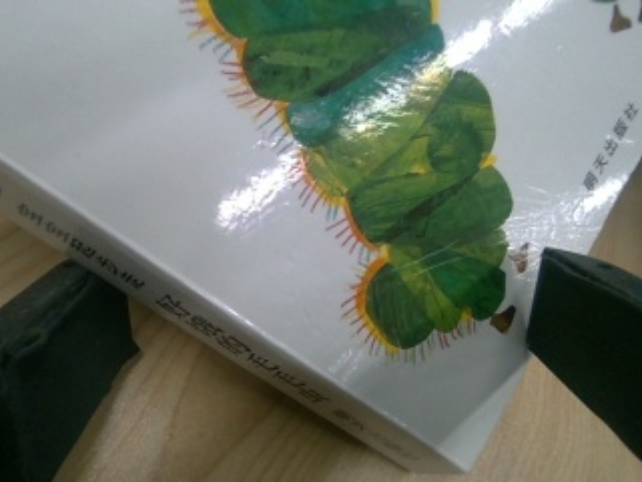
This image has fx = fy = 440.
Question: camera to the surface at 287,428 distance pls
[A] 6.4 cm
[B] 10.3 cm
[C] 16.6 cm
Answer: [B]

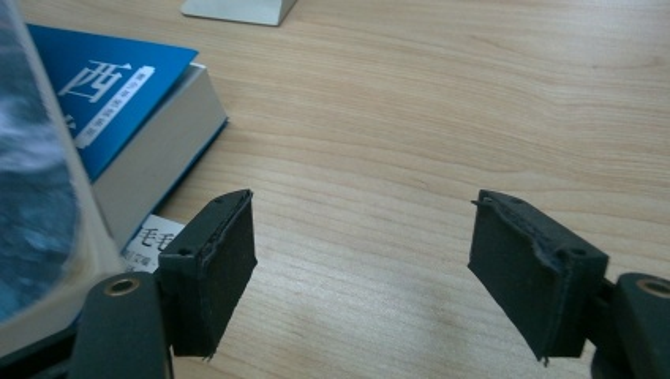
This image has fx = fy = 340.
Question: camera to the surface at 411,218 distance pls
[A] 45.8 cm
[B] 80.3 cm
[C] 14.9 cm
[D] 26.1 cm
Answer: [C]

